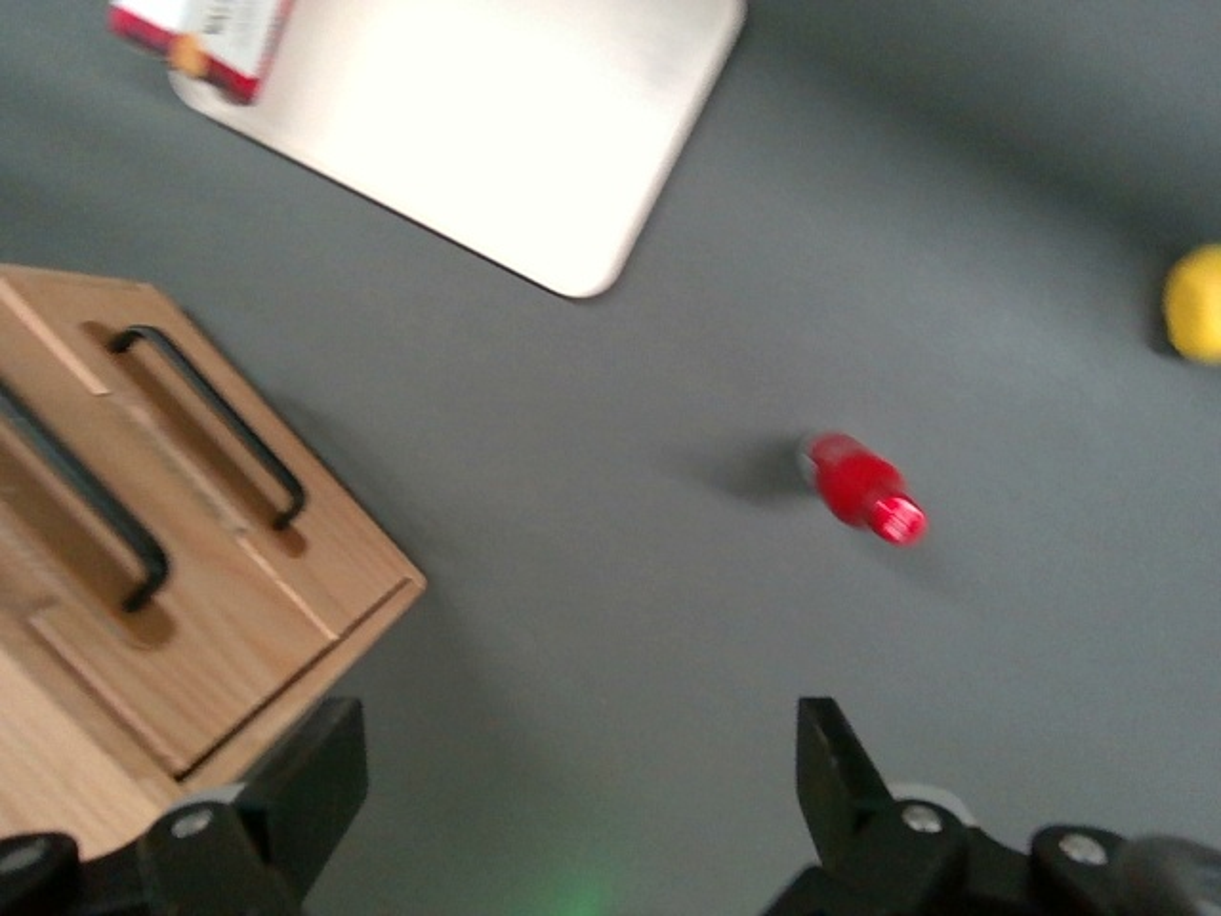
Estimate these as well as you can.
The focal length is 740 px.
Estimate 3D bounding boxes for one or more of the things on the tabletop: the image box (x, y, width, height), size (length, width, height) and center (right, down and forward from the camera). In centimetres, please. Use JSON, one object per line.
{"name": "red bottle", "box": [799, 433, 128, 113], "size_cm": [4.2, 4.0, 18.8], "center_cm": [16.5, 1.2, 51.1]}

